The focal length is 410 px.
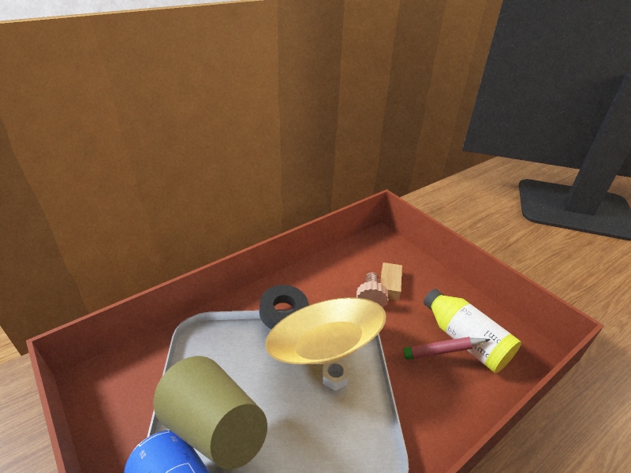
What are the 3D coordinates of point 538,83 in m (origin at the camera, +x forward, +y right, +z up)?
(0.759, 0.410, 0.281)

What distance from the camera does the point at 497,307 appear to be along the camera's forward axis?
0.651m

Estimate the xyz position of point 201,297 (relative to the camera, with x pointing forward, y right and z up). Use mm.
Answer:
(625, -173, -93)

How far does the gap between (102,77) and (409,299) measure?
66.1cm

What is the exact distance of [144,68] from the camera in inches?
30.38

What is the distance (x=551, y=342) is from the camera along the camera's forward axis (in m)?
0.600

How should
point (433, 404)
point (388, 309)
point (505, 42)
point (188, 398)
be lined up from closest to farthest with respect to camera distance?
point (188, 398) → point (433, 404) → point (388, 309) → point (505, 42)

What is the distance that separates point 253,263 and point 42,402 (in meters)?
0.320

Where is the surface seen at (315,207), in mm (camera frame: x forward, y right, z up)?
(1255, -1, 88)

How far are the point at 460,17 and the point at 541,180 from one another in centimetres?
55.8

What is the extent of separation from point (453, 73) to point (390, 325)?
1.003m

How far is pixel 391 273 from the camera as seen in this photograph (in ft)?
2.218

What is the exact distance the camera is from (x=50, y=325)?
3.074 ft

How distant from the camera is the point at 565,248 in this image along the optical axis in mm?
775

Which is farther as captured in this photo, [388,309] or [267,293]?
[388,309]

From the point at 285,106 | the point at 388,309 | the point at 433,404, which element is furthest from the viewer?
the point at 285,106

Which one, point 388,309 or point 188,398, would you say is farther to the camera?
point 388,309

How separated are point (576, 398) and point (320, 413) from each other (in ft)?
1.096

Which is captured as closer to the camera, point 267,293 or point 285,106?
point 267,293

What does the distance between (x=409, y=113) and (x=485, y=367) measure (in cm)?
91.5

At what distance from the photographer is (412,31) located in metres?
1.111

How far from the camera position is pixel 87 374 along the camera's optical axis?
0.539 metres

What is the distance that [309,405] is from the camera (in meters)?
0.511
